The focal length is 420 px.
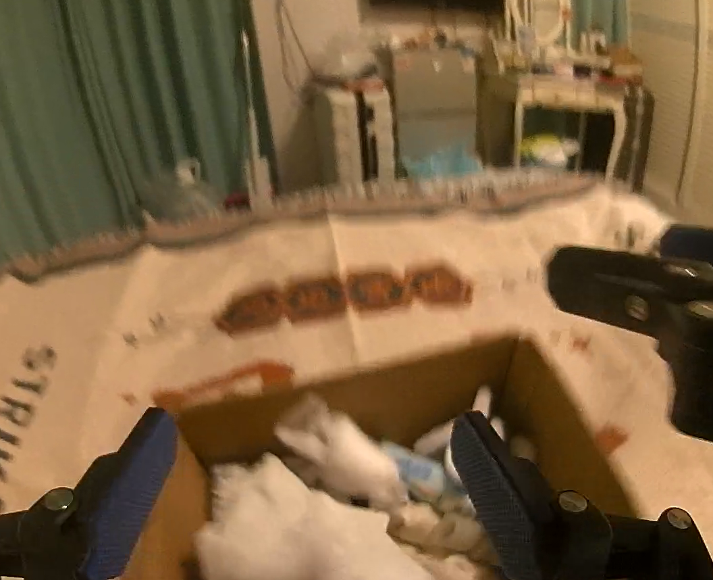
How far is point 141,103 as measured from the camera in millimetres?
1728

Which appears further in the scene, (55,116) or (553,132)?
(553,132)

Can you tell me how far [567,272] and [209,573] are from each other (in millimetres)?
178

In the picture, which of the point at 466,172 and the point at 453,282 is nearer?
the point at 453,282

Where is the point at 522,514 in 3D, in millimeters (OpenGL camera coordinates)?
(37, -47, -74)

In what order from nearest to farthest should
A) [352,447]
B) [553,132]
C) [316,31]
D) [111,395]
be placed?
[352,447], [111,395], [316,31], [553,132]

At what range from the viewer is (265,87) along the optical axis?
182.3 centimetres

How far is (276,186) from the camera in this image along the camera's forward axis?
2103 mm

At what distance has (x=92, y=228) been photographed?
1615 mm

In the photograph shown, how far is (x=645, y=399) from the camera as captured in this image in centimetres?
28.8

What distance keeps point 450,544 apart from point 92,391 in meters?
0.327

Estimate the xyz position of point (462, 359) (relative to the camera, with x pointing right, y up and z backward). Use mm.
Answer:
(63, -40, -238)

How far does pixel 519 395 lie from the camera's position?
242 mm

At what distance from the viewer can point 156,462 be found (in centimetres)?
9.4

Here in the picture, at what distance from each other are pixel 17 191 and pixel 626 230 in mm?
1627

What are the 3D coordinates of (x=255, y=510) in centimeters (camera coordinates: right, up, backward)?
(-4.1, -9.4, -15.6)

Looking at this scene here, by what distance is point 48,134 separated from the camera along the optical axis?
126.5 cm

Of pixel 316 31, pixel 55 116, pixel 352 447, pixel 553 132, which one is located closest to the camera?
pixel 352 447

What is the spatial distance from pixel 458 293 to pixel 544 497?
0.351m

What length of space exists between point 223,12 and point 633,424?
213.6cm

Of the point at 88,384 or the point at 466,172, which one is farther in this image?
the point at 466,172

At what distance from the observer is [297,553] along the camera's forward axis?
0.484 feet

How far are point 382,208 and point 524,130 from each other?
5.620 feet
